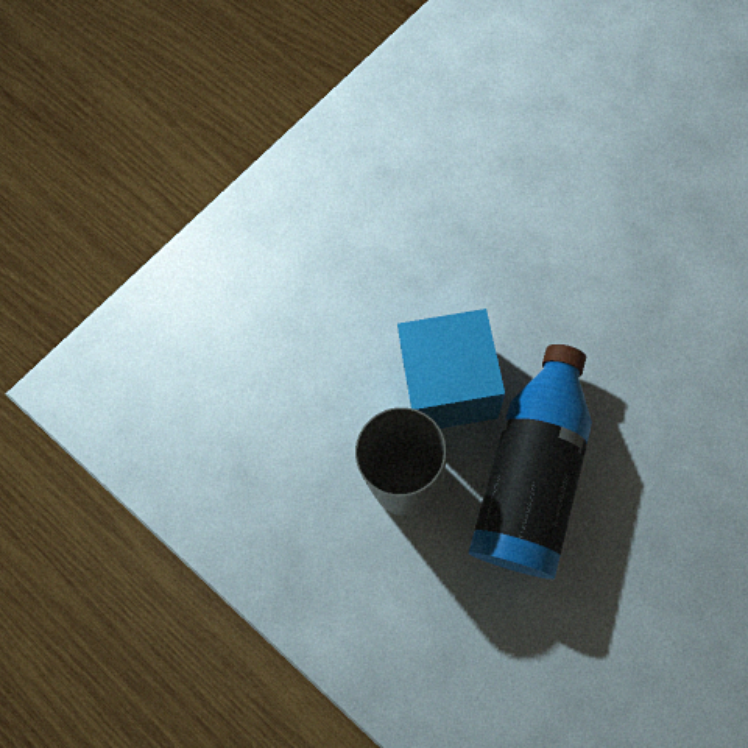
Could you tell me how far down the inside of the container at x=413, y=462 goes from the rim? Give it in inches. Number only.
3.5
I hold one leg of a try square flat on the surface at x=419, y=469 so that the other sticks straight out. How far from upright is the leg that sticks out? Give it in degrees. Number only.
0
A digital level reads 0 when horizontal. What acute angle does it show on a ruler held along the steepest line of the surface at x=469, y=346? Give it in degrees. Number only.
0
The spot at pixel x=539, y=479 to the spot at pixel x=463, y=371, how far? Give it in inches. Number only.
3.5
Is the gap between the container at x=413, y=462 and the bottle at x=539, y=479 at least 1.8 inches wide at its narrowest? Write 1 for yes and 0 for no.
0
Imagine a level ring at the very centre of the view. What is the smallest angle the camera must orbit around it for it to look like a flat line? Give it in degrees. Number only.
70
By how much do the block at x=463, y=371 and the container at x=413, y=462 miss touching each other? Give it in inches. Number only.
0.3
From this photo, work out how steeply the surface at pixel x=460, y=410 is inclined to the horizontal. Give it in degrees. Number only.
90
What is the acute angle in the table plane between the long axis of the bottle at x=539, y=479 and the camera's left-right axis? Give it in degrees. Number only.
72
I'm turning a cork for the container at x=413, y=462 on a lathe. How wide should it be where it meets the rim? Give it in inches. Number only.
2.1
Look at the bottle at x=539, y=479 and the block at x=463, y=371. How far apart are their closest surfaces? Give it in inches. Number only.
0.2
